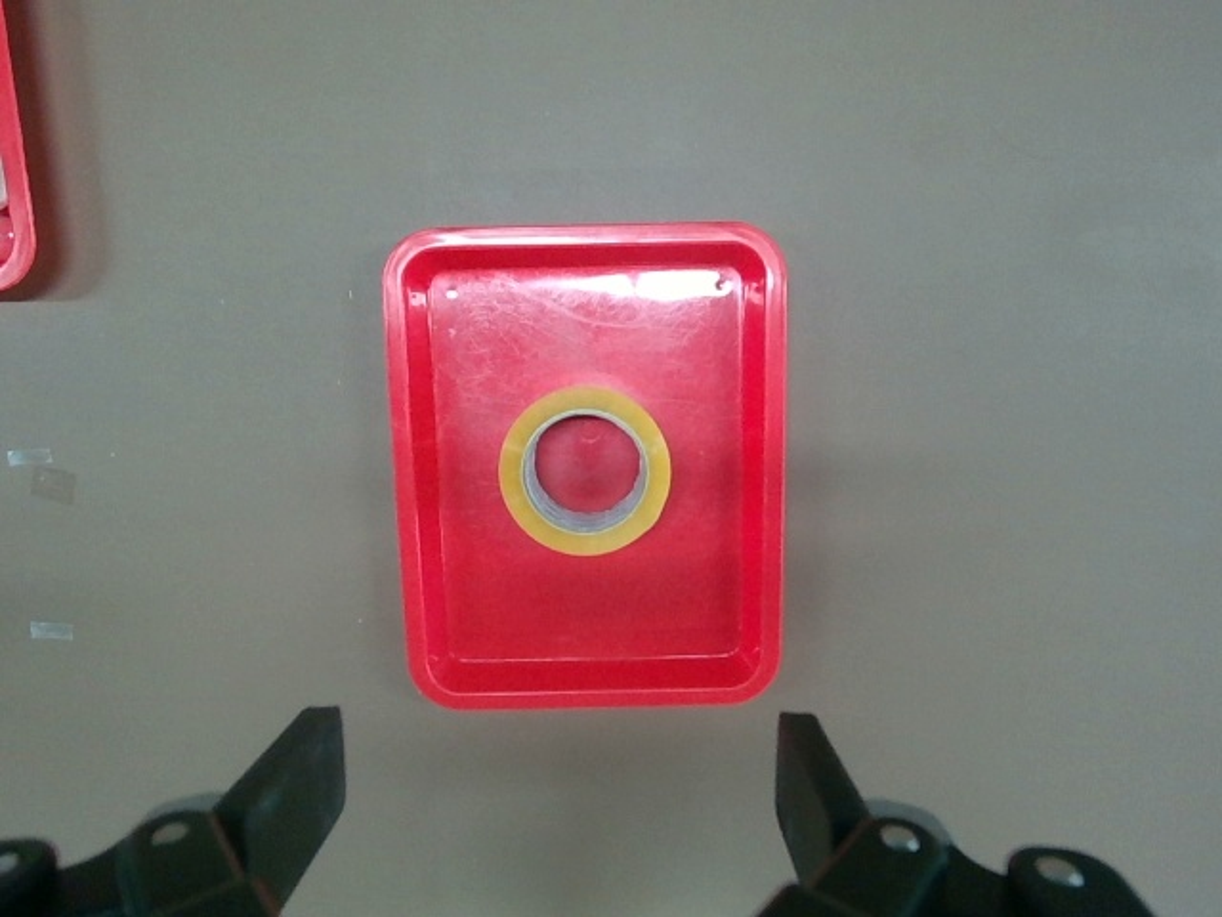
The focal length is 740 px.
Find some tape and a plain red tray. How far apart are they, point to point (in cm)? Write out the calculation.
Tape: at (575, 533), depth: about 48.8 cm
Plain red tray: at (663, 316), depth: about 51.5 cm
Offset across the image: about 16.0 cm
Depth offset = 51.5 - 48.8 = 2.7 cm
Total distance = sqrt(offset across the image^2 + depth offset^2) = sqrt(16.0^2 + 2.7^2) = 16.2 cm
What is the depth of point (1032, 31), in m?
0.488
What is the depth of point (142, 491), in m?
0.534
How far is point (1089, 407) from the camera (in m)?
0.527
